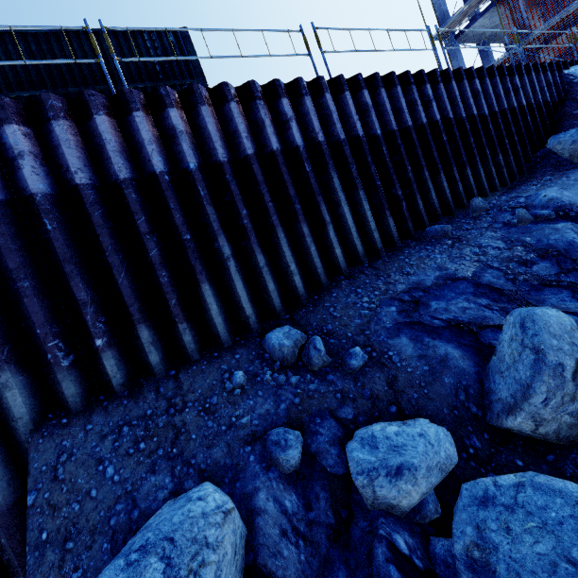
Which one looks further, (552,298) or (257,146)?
(257,146)

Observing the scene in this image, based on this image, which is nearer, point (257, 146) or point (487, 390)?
point (487, 390)

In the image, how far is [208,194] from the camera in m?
4.66

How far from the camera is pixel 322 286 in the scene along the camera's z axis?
17.8 ft

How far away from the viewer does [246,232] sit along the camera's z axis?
489cm

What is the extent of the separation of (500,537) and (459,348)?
6.28 feet

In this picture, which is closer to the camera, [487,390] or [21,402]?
[487,390]

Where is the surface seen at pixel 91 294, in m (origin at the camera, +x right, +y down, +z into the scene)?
(-2.59, 0.07, 3.96)

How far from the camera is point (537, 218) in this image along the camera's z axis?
5446 millimetres

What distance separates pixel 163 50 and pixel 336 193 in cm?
846

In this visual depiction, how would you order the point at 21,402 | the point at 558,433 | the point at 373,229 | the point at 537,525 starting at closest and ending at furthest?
the point at 537,525
the point at 558,433
the point at 21,402
the point at 373,229

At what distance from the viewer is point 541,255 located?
4.82m

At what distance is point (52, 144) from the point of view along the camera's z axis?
12.9 ft

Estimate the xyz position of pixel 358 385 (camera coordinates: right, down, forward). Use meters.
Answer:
(0.85, 1.18, 3.71)

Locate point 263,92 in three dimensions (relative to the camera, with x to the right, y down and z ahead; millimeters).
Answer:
(-463, -3526, 5348)

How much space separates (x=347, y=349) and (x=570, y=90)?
478 inches

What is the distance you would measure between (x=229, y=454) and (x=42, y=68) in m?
11.1

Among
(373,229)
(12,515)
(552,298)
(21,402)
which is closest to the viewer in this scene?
(12,515)

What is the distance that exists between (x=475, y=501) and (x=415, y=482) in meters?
0.41

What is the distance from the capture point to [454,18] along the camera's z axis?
1900 centimetres

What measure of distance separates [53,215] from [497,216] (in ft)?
24.8

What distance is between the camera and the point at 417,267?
5419 mm

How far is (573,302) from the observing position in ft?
13.1
